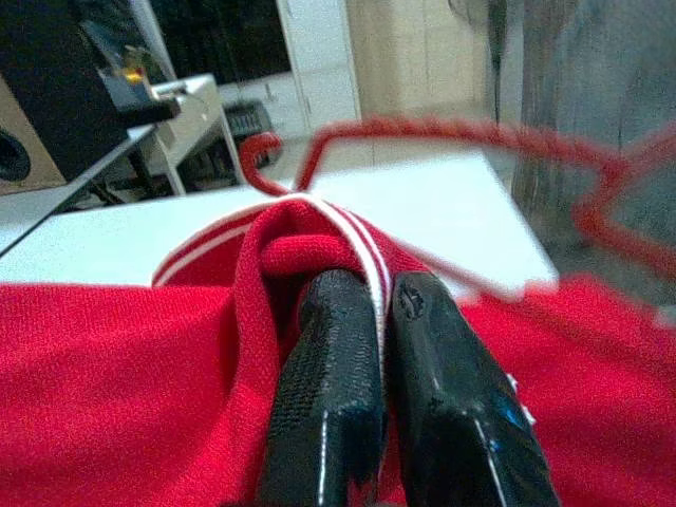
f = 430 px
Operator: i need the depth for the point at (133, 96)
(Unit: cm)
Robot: Approx. 113.3 centimeters.
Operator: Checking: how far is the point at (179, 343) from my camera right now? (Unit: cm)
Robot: Approx. 9.7 centimeters.
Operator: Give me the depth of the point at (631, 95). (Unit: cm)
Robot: Approx. 55.3 centimeters.
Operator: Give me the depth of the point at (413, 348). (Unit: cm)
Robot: Approx. 6.6 centimeters.
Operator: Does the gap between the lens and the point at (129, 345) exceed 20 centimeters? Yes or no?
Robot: No.
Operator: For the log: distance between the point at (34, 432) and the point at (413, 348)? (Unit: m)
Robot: Approx. 0.080 meters.
